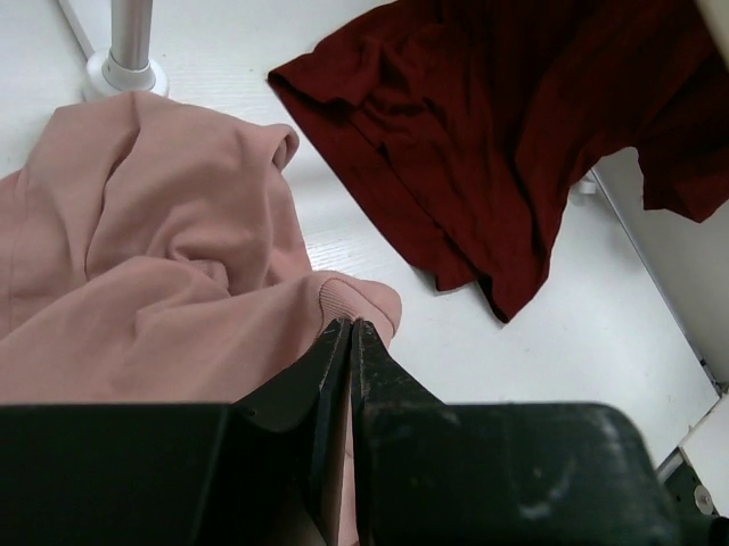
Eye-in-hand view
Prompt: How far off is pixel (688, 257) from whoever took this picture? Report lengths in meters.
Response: Pixel (688, 257) sits about 0.604 meters away.

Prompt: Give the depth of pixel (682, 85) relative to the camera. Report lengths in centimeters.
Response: The camera is 46.8 centimeters from pixel (682, 85).

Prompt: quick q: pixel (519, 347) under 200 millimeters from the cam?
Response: No

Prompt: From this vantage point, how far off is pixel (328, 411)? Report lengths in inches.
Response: 3.4 inches from the camera.

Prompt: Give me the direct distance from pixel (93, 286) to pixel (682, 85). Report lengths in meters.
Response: It's about 0.576 meters.

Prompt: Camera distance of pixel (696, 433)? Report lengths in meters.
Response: Somewhere near 0.528 meters.

